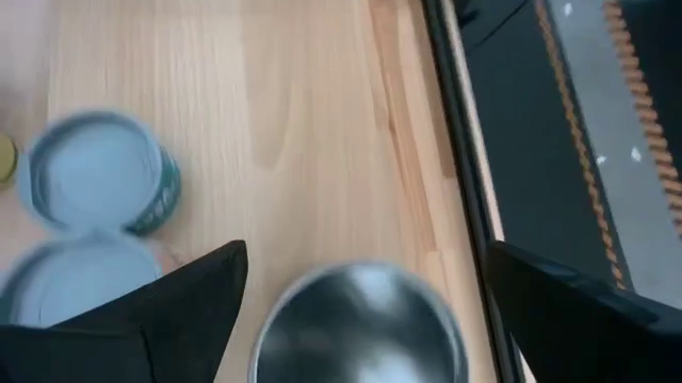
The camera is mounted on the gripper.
What's the planar correction from the current tool axis to the can seen at (98, 173) (centimetres)? No need to be exact.
=> 13 centimetres left; 0 centimetres up
fingertips to the can seen at (98, 173), forward component along the gripper's axis only (centimetres)? No need to be exact.
=> Around 7 centimetres
